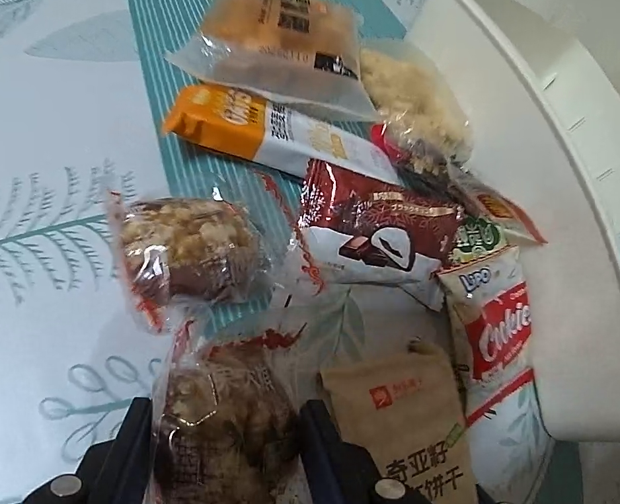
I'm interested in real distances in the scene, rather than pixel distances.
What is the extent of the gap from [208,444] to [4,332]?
104 mm

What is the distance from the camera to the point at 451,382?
0.586ft

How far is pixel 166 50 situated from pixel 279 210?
0.415ft

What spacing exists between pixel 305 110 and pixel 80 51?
0.460 ft

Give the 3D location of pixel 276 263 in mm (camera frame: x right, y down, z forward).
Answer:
(-15, 5, 181)

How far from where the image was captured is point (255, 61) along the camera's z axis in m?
0.18

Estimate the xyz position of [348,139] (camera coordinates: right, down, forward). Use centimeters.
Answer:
(2.2, -5.9, 21.0)

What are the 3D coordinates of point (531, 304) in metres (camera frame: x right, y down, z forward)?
(0.136, 0.026, 0.220)

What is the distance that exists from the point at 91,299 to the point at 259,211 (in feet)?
0.28

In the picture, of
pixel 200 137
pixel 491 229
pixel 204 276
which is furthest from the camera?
pixel 491 229

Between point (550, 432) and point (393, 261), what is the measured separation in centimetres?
16.1

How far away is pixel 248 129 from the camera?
0.565 feet

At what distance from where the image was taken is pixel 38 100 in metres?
0.17

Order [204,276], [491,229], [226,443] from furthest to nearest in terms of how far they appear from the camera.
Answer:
[491,229], [204,276], [226,443]

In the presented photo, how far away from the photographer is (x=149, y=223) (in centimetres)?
13.5

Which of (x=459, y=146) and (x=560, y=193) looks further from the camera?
(x=459, y=146)

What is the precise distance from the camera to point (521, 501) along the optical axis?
190 mm

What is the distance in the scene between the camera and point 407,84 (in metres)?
0.23

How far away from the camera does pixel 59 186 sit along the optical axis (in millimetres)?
161

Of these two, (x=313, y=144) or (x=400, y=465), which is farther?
(x=313, y=144)

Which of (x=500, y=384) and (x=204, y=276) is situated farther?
(x=500, y=384)

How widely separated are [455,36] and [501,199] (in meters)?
0.13

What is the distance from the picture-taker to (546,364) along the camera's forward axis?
0.21m
